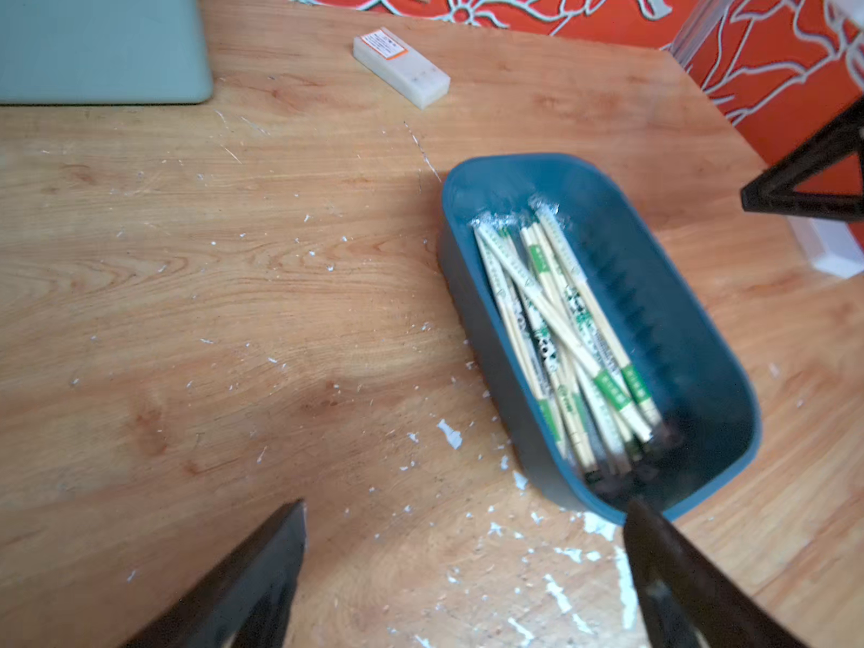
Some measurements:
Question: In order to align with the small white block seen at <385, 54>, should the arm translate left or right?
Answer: Left, judging by the image.

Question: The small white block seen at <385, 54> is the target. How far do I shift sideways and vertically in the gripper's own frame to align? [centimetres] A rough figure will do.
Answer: Move 8 cm to the left and 14 cm up.

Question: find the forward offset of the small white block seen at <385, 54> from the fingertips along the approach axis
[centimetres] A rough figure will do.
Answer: Close to 39 cm.

